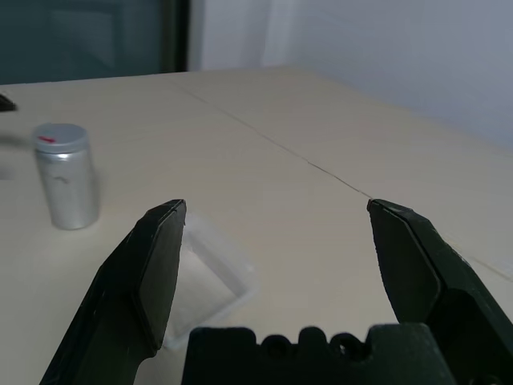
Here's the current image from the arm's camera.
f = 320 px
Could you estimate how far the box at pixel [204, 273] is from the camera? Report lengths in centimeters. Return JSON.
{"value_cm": 36}
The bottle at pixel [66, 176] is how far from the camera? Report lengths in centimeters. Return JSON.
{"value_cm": 34}
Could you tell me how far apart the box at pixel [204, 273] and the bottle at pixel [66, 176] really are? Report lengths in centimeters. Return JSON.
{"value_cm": 18}
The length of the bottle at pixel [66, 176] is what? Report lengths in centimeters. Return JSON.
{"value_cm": 13}
